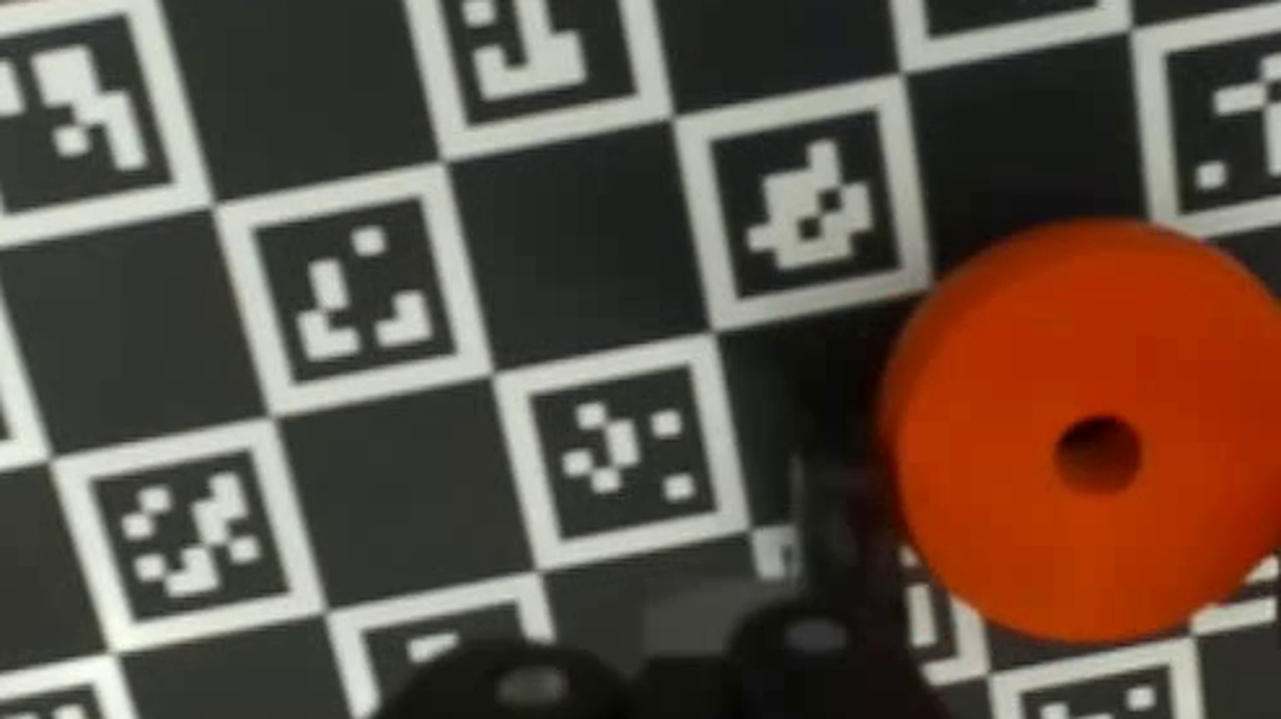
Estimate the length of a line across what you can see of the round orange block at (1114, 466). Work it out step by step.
Actual size ≈ 3.7 cm
Opposite edges: (1036, 232), (1168, 627)
Size in the image = sqrt((1168 - 1036)^2 + (627 - 232)^2) = 416 px
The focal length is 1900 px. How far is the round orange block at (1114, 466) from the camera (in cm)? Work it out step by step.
Distance from the camera = focal length * actual size / size in the image = 1900 * 3.7 / 416 = 16.9 cm
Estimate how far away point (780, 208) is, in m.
0.17
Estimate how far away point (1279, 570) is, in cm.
18.0
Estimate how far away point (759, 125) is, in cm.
16.3
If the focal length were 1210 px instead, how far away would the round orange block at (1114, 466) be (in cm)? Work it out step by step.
Distance from the camera = focal length * actual size / size in the image = 1210 * 3.7 / 416 = 10.8 cm
